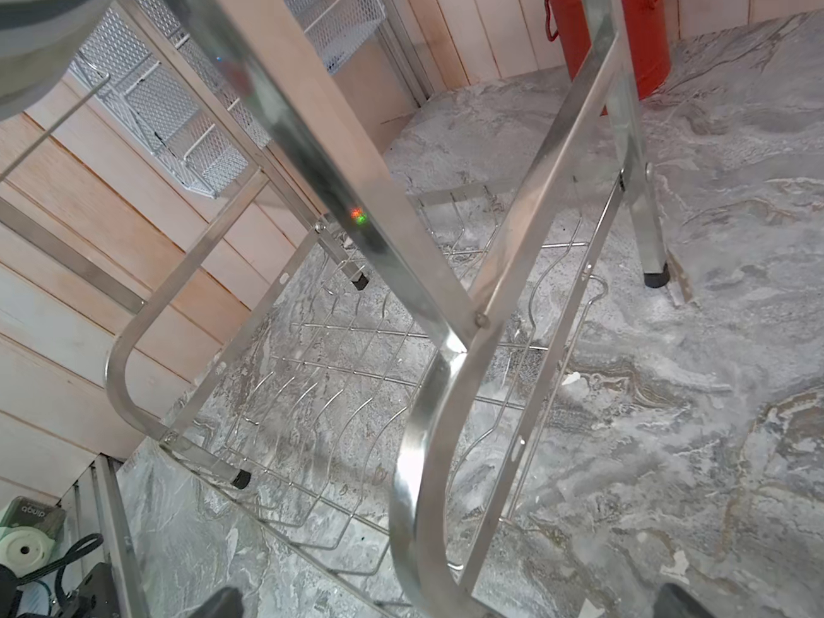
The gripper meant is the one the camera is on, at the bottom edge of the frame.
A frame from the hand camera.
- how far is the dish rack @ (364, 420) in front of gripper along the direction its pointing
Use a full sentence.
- For the fingertips to be even with the dish rack @ (364, 420), the arm must advance 243 mm.
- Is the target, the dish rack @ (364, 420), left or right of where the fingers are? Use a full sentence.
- To bring the tool in line with the dish rack @ (364, 420), nudge it left.
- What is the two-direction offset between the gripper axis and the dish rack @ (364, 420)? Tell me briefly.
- It's 66 mm to the left and 113 mm down.
